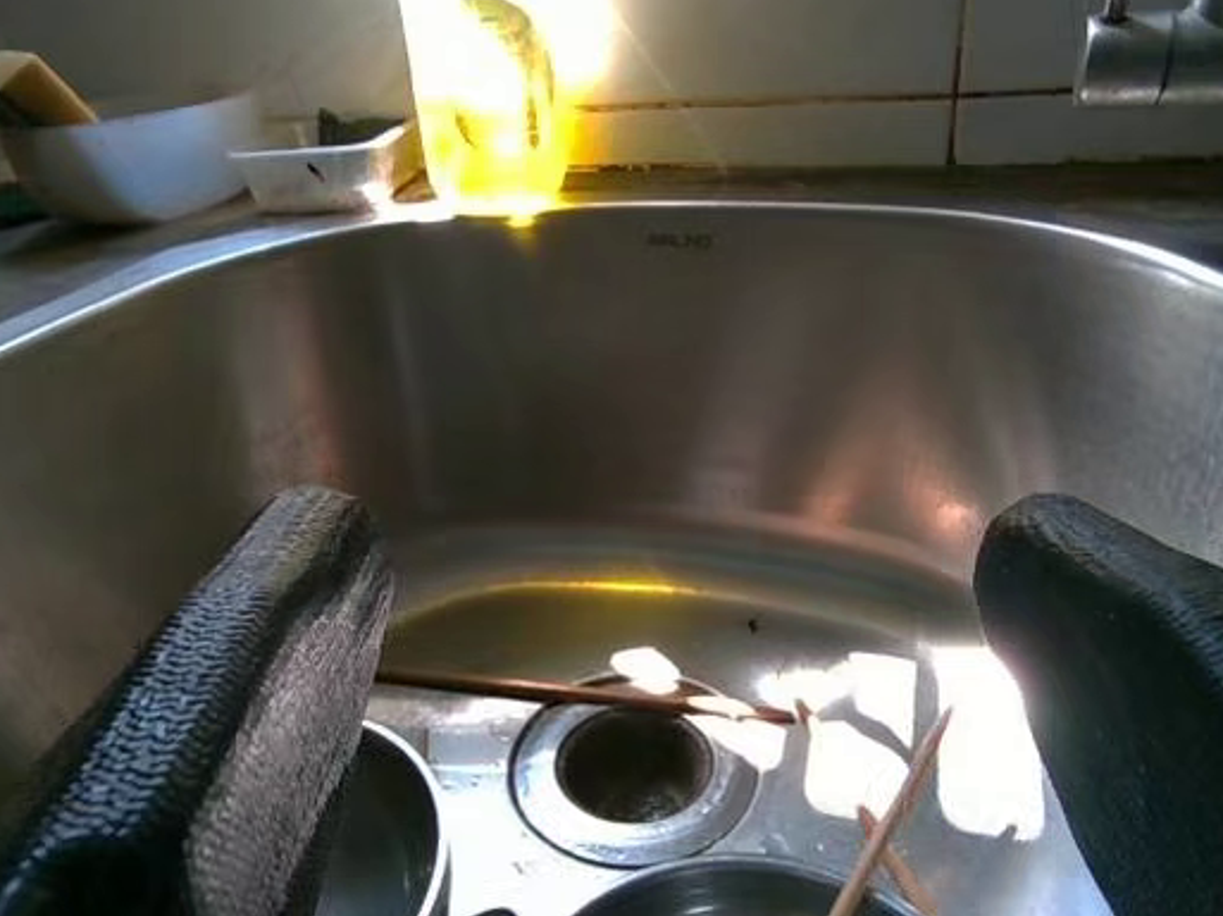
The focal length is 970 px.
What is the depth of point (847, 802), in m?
0.402
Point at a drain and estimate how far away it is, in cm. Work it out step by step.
Pixel: (623, 785)
Edges: (510, 780), (753, 795)
Size in the image = √((753 - 510)² + (795 - 780)²) = 243 px
Real size ≈ 10.7 cm
Distance from the camera = focal length · real size / size in the image = 970 · 10.7 / 243 = 42.7 cm
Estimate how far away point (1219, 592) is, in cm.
7.6
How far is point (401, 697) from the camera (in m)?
0.475
